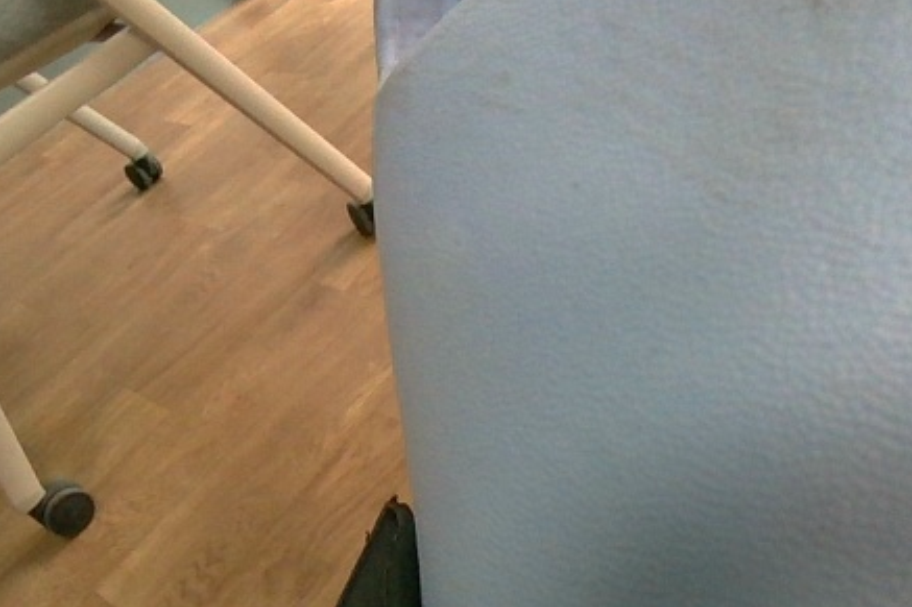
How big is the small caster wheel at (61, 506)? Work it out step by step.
Actual size ~ 5.7 cm
Edge pixels: (44, 496), (89, 523)
Size in pixels = sqrt((89 - 44)**2 + (523 - 496)**2) = 52 px
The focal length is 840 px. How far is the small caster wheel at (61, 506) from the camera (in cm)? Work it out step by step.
Distance from the camera = focal length * actual size / size in pixels = 840 * 5.7 / 52 = 92.1 cm
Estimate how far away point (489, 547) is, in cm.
7.2
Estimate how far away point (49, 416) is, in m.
1.05
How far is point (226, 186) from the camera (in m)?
1.35
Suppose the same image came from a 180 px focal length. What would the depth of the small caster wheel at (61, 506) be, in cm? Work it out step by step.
Distance from the camera = focal length * actual size / size in pixels = 180 * 5.7 / 52 = 19.7 cm
